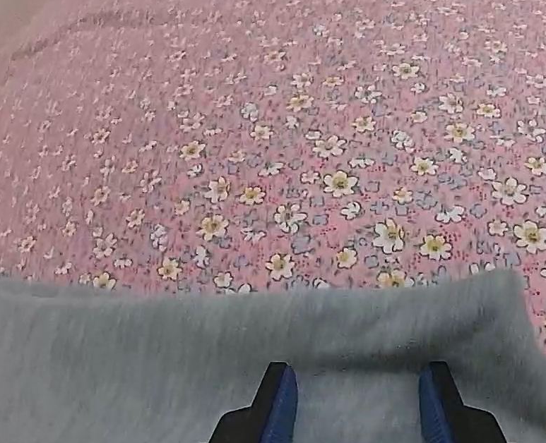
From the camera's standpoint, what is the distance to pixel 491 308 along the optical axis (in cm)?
9.6

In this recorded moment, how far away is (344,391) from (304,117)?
109 millimetres

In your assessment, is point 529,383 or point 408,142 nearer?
point 529,383

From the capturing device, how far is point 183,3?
28.8cm

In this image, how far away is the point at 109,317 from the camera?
0.443 feet

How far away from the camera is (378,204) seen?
0.14 meters

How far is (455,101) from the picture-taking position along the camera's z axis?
15.5cm

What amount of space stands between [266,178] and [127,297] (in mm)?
65

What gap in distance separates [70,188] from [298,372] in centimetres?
15.2

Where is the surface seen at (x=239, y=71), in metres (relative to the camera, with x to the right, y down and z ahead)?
(-0.019, -0.074, 0.207)

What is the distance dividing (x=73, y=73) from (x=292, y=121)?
201 millimetres

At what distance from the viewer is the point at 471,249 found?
0.12 metres

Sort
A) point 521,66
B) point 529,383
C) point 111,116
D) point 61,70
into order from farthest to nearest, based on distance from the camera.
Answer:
point 61,70 → point 111,116 → point 521,66 → point 529,383

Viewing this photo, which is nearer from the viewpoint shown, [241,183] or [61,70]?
[241,183]

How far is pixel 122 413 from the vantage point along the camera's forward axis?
0.385ft

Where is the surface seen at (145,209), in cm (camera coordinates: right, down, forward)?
(-5.2, -0.6, 17.1)

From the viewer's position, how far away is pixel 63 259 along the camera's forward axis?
174 millimetres

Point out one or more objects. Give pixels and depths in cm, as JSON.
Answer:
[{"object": "bed", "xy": [430, 87], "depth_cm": 16.3}]
